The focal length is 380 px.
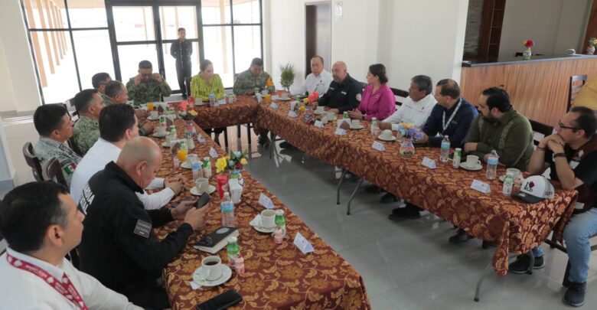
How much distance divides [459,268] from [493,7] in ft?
23.5

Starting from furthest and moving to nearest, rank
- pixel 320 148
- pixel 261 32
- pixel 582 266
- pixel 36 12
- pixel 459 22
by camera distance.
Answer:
pixel 261 32 → pixel 36 12 → pixel 459 22 → pixel 320 148 → pixel 582 266

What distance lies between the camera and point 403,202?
3.75 m

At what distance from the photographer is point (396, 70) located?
609 cm

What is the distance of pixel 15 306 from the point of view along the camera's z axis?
1.04 metres

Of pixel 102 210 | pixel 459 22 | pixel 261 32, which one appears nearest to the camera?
pixel 102 210

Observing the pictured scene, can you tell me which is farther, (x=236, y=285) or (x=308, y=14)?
(x=308, y=14)

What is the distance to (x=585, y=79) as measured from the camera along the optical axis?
17.9 ft

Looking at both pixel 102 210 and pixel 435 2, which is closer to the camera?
pixel 102 210

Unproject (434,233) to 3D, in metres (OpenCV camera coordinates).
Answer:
(1.14, 0.66, 3.19)

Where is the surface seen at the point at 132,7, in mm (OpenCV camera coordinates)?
(-3600, -3195, 8203)

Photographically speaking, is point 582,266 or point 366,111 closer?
point 582,266

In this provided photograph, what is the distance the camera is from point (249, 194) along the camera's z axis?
2297mm

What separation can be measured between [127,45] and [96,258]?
7.76 m

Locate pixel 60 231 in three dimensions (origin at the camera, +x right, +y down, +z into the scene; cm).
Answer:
(-73, 24, 117)

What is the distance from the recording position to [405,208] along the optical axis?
11.3ft

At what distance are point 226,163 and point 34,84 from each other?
6772 mm

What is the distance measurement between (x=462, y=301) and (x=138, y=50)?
850 cm

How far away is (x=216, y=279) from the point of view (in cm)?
154

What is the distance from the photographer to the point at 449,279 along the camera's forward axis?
8.61 ft

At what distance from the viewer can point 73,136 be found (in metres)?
3.12

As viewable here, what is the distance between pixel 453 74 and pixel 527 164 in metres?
2.61

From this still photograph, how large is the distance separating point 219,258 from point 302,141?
2.50m
